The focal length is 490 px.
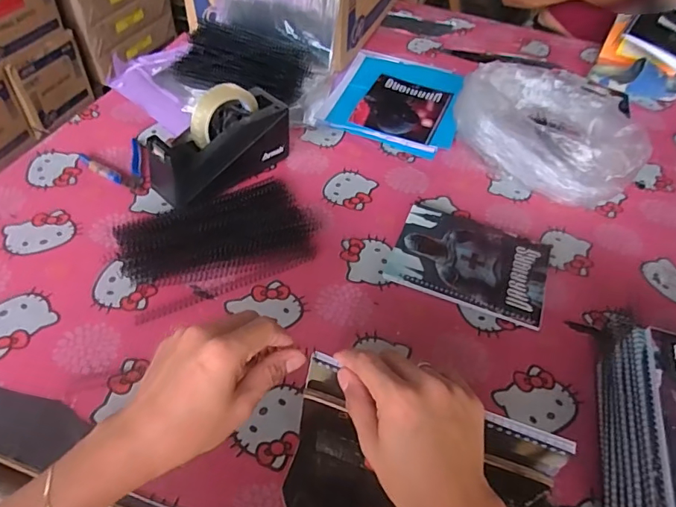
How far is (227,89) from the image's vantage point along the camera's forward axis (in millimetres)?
690

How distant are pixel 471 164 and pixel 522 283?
0.861ft

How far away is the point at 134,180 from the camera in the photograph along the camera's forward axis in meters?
0.722

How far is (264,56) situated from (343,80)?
0.534ft

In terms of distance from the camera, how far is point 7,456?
468 mm

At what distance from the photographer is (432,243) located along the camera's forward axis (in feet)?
2.209

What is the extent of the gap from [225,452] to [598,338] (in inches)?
17.54

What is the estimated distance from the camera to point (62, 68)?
210.8cm

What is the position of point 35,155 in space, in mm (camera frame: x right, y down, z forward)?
(-465, -151, 757)

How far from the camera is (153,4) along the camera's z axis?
2.537 metres

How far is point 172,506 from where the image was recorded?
0.444 m

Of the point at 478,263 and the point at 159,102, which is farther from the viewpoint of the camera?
the point at 159,102

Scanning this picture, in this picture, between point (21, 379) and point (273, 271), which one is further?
point (273, 271)

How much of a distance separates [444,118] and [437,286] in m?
0.380

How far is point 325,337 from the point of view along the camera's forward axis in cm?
57.1

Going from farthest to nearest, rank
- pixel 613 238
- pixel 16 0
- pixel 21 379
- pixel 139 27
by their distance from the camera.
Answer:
pixel 139 27
pixel 16 0
pixel 613 238
pixel 21 379

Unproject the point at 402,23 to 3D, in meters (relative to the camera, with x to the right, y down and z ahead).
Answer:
(0.156, -0.557, 1.189)

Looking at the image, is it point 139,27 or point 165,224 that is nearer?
point 165,224

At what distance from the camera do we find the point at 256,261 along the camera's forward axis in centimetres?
63.8

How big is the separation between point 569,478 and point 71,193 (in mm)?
724

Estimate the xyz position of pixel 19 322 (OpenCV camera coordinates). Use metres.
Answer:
(-0.362, 0.078, 0.558)

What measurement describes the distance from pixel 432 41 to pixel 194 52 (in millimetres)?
541

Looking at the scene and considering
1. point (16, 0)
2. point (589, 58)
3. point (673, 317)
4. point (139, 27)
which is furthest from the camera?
point (139, 27)
